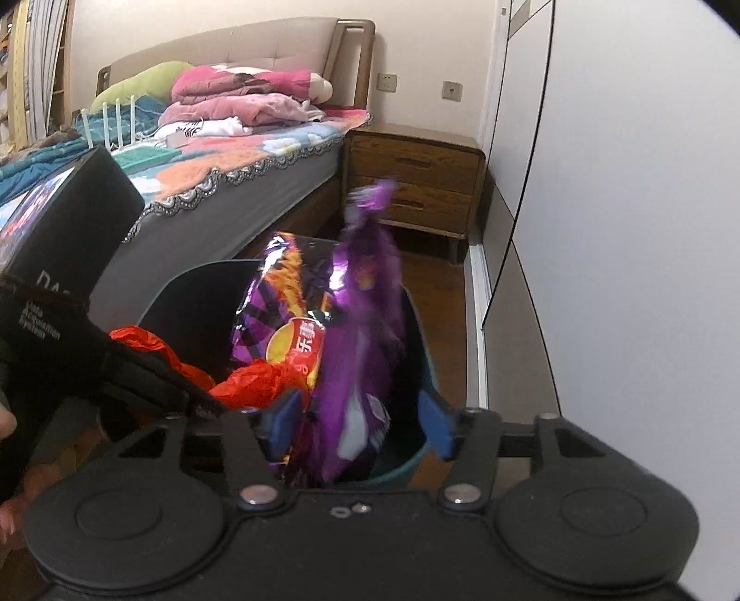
1. is the point at <138, 270> behind the point at <260, 183> depth-wise
Return a boolean.
False
2. the point at <308, 98> further from lens than the point at <213, 544>
Return a boolean.
True
3. What's the distance to the point at <349, 157> from the camera position, in metres? Digits only.
1.14
4. What is the Euclidean distance between the point at <521, 235> and the point at <260, 183>, in metres? Digits only.
0.54
5. Relative to the camera, is the point at <521, 235> nearer than the point at <368, 156>? Return a boolean.
True
